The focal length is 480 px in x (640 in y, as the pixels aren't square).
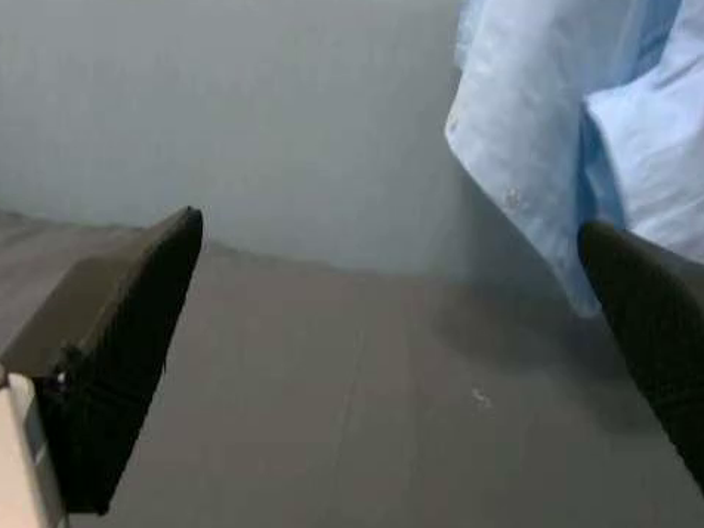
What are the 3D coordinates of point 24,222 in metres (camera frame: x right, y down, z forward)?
(-0.563, -0.053, 0.813)

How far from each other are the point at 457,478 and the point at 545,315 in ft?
1.024

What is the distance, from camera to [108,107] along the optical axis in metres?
0.765

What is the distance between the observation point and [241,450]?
1.369ft

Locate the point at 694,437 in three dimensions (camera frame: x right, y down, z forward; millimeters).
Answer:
(67, 25, 95)

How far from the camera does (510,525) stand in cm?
37.5

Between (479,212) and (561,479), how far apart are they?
14.40 inches

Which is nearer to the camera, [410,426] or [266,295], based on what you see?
[410,426]

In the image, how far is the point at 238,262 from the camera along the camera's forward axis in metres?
0.727

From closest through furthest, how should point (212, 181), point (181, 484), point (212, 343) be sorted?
point (181, 484), point (212, 343), point (212, 181)

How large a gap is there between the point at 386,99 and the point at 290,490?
446mm

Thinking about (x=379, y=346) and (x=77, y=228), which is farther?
(x=77, y=228)

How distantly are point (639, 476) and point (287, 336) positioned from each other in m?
0.362

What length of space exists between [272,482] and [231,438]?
0.056 meters

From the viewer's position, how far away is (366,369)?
52.3 cm

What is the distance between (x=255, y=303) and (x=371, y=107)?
27.2 centimetres

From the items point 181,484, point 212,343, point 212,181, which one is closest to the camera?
point 181,484

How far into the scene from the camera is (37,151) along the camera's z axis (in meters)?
0.814

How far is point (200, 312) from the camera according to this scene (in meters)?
0.591

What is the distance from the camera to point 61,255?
27.99 inches

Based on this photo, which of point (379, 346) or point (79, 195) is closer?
point (379, 346)

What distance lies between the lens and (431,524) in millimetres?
371

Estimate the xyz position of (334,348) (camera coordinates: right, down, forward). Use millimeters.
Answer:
(-20, 72, 551)
